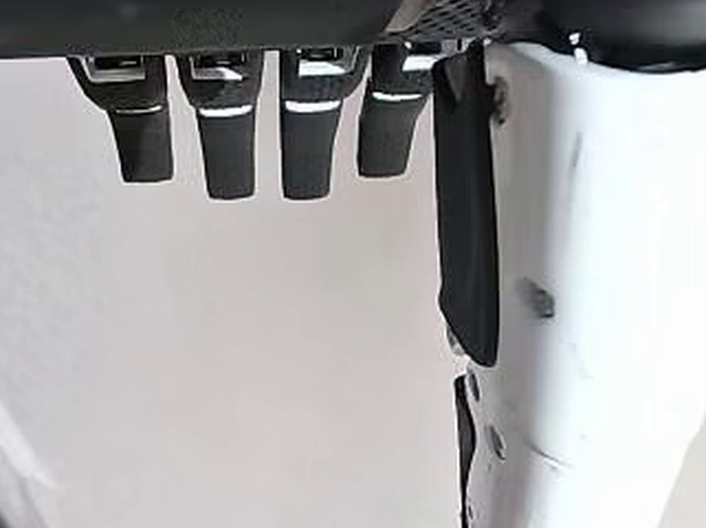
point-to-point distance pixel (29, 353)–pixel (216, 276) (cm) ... 24
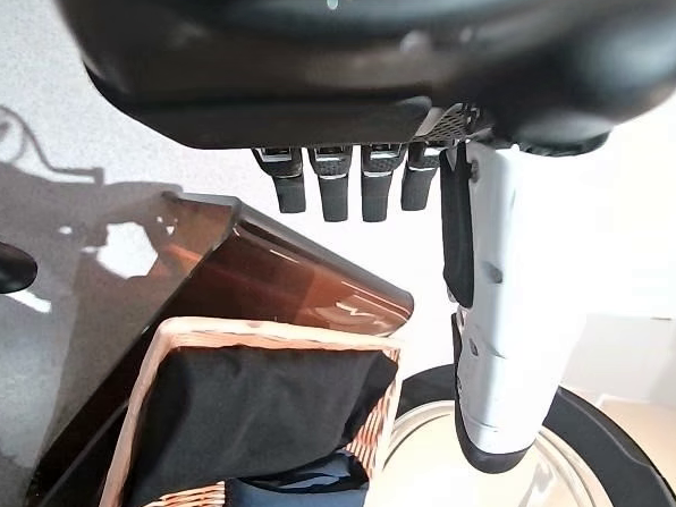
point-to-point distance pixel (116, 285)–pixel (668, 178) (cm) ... 142
